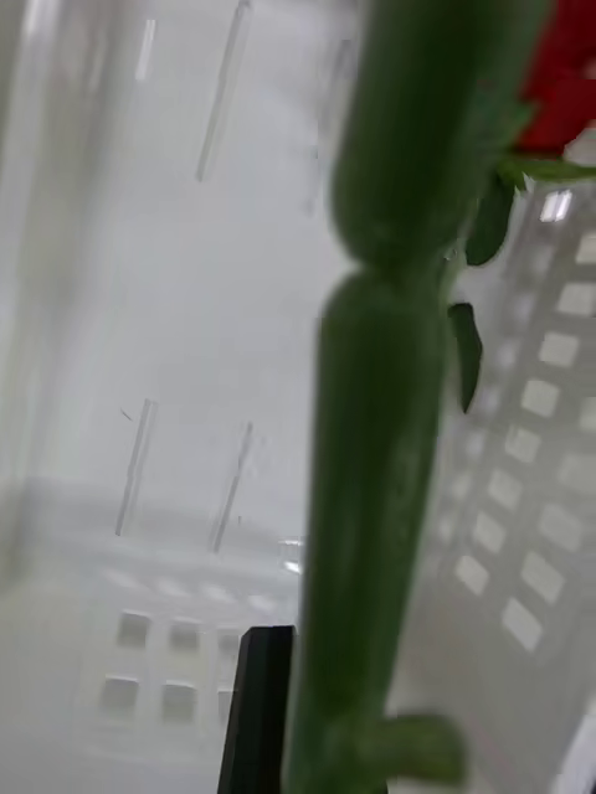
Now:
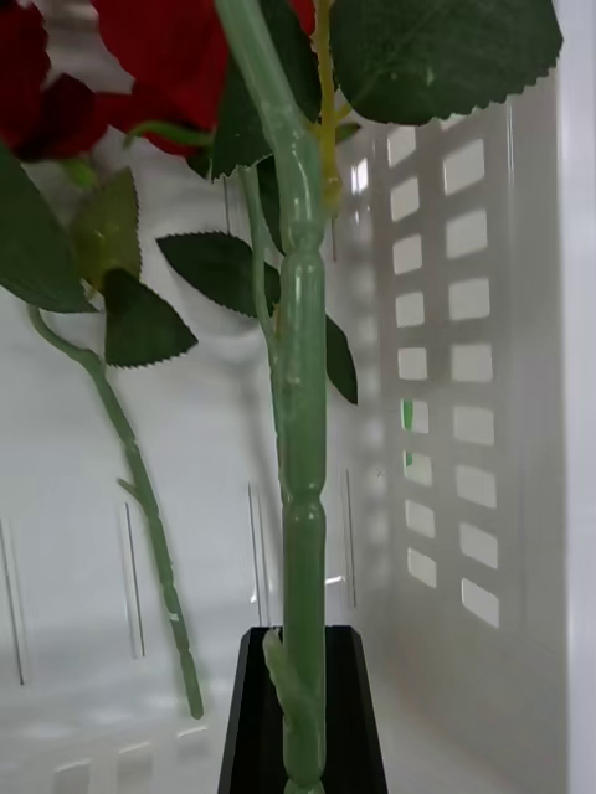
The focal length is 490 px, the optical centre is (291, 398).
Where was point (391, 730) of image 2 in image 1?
[396, 694]
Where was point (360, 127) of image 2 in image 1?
[581, 164]
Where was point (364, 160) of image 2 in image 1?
[568, 193]
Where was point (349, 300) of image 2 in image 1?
[502, 319]
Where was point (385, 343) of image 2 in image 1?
[519, 369]
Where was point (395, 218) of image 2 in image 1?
[578, 261]
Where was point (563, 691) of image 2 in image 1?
[573, 723]
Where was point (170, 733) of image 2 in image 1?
[215, 621]
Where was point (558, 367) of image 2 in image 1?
out of view
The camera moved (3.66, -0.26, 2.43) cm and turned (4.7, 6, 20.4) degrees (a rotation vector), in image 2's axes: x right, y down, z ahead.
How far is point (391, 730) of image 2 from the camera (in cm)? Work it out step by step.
In image 1: (396, 694)
Lens distortion: small
Without the rotation = (396, 694) rotated by (-4.7, -6, -20.4) degrees = (453, 693)
Shift in x = 453 − 391 = 62 px
Pixels from centre = 453 − 291 = 162 px
Depth = (focal length × move right − pixels from centre × move ahead) ÷ shift = (490 × 3.66 − 162 × 2.43) ÷ 62 = (1793.4 − 393.66) ÷ 62 = 1399.74 ÷ 62 = 22.6 cm
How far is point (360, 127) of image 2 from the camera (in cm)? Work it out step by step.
In image 1: (581, 164)
Lens distortion: small
Without the rotation = (581, 164) rotated by (-4.7, -6, -20.4) degrees = (424, 150)
Shift in x = 424 − 360 = 64 px
Pixels from centre = 424 − 291 = 133 px
Depth = (focal length × move right − pixels from centre × move ahead) ÷ shift = (490 × 3.66 − 133 × 2.43) ÷ 64 = (1793.4 − 323.19) ÷ 64 = 1470.21 ÷ 64 = 23.0 cm
